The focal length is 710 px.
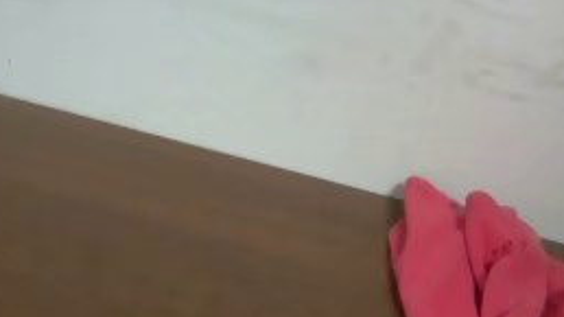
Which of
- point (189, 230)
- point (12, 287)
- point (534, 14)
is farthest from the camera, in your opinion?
point (534, 14)

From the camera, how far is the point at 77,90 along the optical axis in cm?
66.1

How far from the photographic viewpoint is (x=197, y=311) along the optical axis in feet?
1.390

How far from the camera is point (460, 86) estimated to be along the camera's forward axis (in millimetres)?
604

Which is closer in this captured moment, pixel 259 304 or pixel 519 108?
pixel 259 304

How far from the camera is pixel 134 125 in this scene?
0.662m

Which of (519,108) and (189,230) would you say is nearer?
(189,230)

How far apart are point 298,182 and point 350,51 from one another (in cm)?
12.1

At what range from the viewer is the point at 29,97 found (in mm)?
670

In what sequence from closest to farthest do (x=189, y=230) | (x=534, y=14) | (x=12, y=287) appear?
(x=12, y=287)
(x=189, y=230)
(x=534, y=14)

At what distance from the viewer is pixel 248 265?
484 mm

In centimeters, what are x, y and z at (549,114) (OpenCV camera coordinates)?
(22.5, -3.6, 59.9)

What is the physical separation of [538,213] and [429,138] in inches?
4.75

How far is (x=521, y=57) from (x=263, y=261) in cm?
27.5

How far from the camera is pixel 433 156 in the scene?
0.628m

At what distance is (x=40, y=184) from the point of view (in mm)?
531

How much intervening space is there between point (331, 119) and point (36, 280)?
0.303 metres

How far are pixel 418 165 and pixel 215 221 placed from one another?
20.2 centimetres

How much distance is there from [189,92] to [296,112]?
9.7 centimetres

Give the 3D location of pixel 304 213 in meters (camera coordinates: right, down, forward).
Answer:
(0.019, 0.045, 0.576)

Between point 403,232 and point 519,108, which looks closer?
point 403,232

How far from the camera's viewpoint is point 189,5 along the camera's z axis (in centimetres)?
61.9

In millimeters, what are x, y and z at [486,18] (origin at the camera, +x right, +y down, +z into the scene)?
(165, -111, 583)
